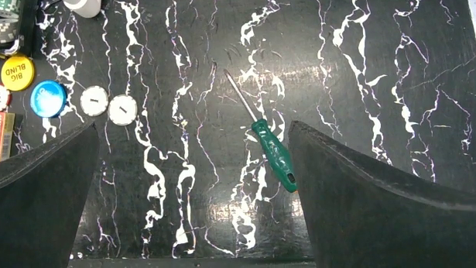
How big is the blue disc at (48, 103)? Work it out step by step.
Real span ≈ 4.9 cm
Edge pixels: (48, 80), (48, 117)
Span in the image = 117 − 80 = 37 px
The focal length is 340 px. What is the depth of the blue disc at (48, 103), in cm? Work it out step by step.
Distance from the camera = focal length × real span / span in the image = 340 × 4.9 / 37 = 45.0 cm
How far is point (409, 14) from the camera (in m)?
0.38
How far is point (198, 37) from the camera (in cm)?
42.7
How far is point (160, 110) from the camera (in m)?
0.42
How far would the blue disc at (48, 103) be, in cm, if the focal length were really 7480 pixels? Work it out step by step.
Distance from the camera = focal length × real span / span in the image = 7480 × 4.9 / 37 = 990.6 cm
